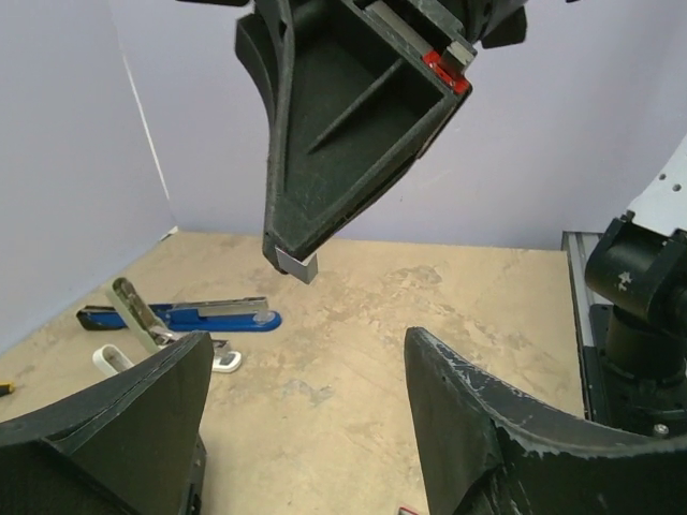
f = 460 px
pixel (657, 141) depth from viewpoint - 60.6 centimetres
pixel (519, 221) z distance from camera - 71.5 centimetres
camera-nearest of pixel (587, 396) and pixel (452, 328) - pixel (587, 396)
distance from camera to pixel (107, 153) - 78.3 centimetres
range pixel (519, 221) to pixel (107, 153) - 69.1 centimetres
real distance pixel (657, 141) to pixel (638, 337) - 33.5 centimetres
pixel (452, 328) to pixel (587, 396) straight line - 15.7 centimetres
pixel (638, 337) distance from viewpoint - 40.6 centimetres
